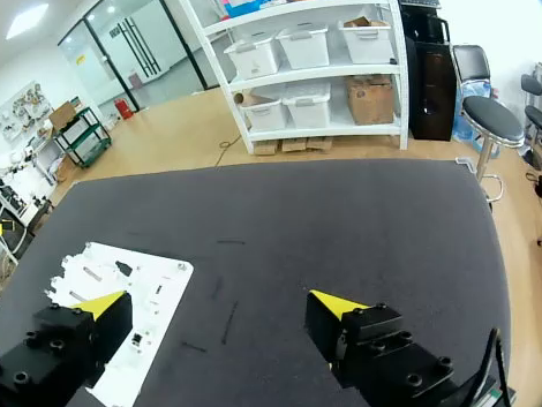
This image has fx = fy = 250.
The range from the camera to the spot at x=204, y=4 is 144.4 cm.
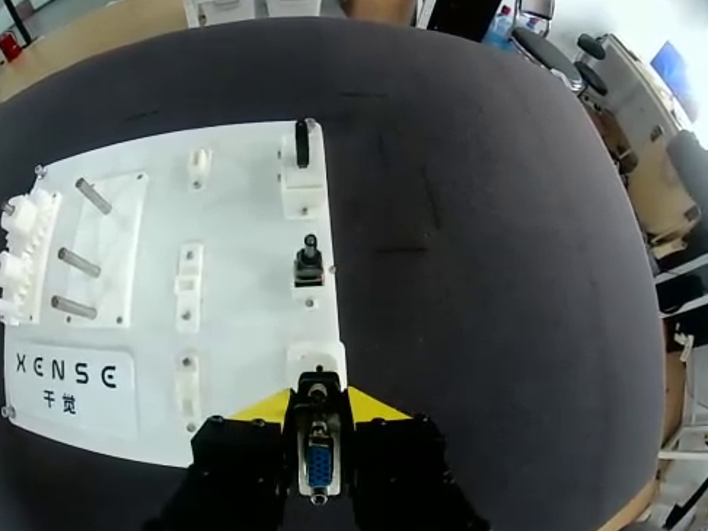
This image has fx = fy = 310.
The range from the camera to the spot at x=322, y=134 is 23.9 cm.
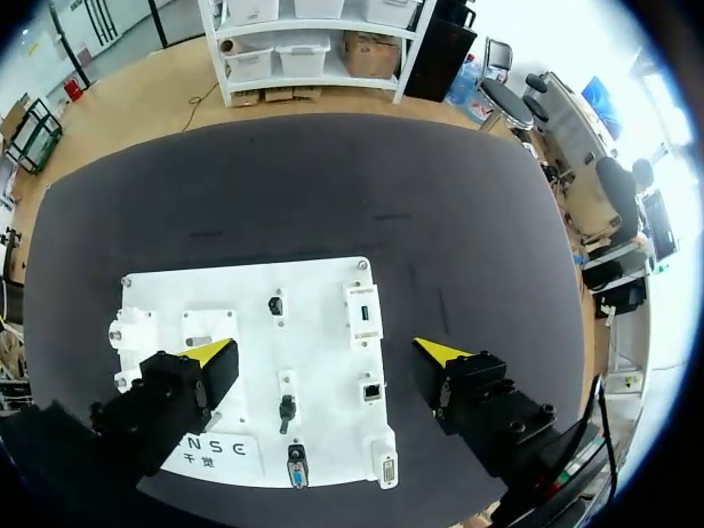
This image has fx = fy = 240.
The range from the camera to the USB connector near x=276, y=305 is 21.7 cm.
